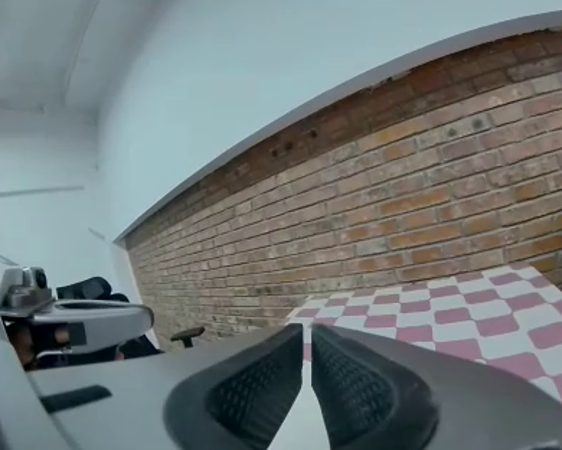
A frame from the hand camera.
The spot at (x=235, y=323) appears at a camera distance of 123.6 cm.
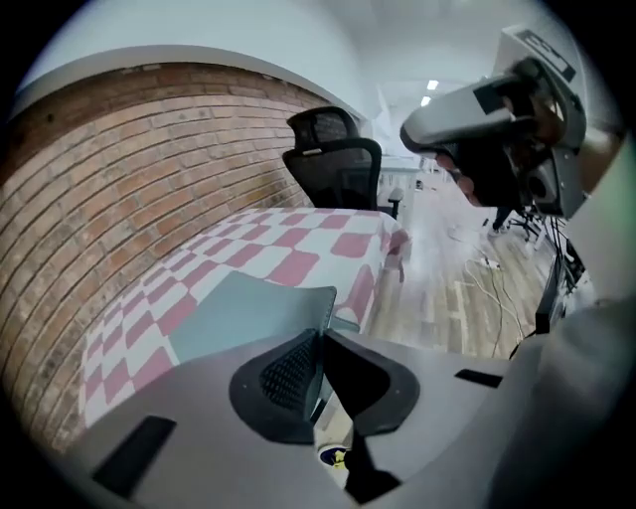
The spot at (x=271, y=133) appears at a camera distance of 67.3 cm.
